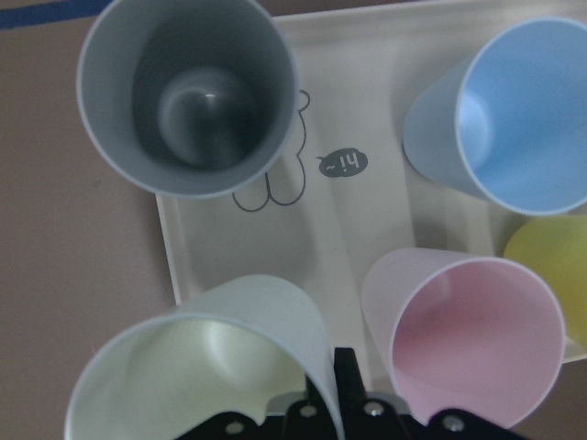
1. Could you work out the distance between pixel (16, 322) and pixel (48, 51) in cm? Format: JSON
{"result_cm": 14.5}
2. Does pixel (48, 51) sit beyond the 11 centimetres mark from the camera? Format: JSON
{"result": true}
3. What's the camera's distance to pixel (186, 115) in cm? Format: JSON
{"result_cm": 22.7}
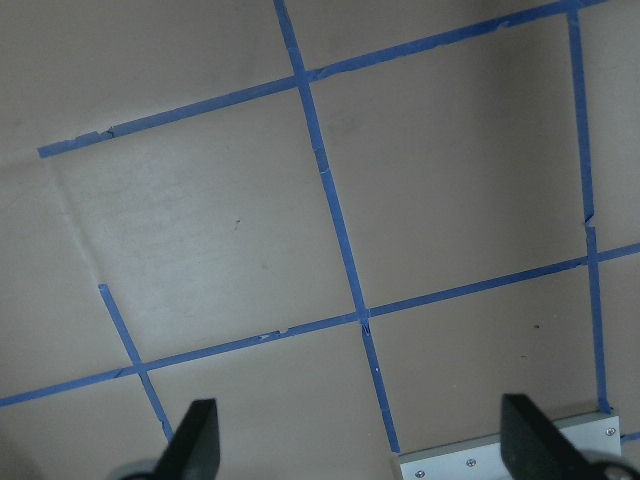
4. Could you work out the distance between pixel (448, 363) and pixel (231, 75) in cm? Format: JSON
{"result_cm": 36.4}
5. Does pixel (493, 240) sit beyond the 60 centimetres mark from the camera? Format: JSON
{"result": false}
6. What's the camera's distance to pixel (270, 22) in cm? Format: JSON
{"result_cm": 38.9}
